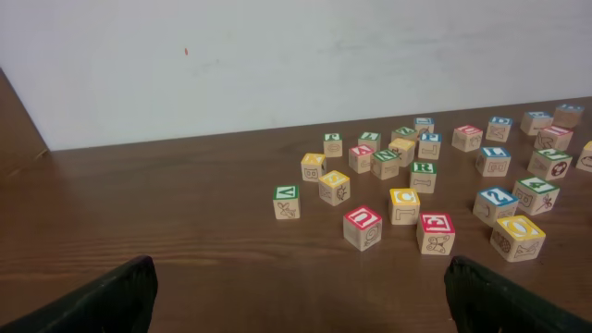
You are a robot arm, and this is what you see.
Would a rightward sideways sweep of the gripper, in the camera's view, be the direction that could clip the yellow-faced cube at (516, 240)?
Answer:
yes
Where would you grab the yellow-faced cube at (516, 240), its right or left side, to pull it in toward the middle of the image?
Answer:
left
